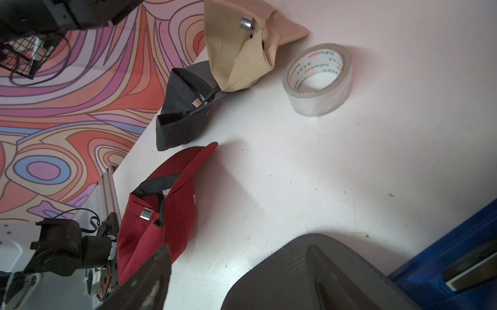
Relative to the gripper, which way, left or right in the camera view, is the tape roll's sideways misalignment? right
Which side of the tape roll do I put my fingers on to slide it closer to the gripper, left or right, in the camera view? right
